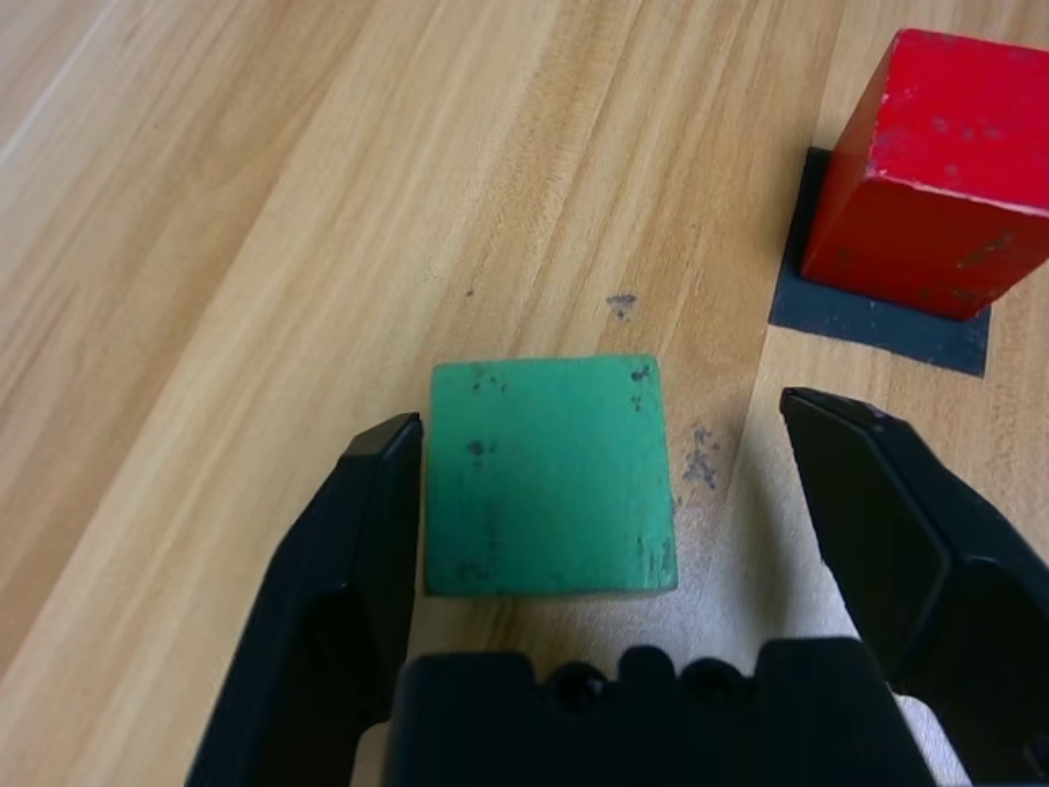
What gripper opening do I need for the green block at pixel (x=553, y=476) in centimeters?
4.3 cm
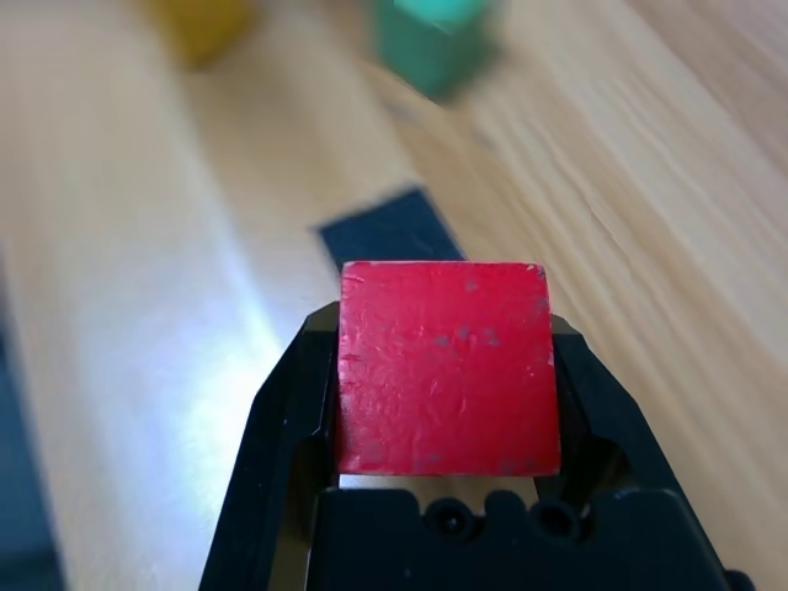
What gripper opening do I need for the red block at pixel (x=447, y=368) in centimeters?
4.3 cm
